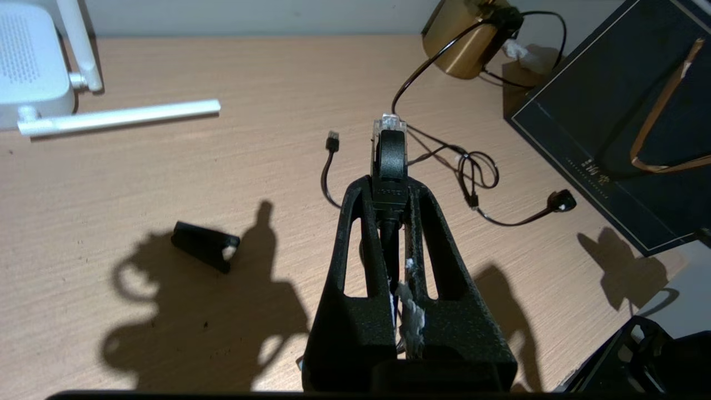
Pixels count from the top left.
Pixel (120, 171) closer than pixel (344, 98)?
Yes

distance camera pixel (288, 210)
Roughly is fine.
0.41 m

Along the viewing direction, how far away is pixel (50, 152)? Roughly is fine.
0.35 m

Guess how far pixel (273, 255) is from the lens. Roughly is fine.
0.38 m

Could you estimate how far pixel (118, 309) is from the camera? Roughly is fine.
0.31 m

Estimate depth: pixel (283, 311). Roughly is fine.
0.36 m

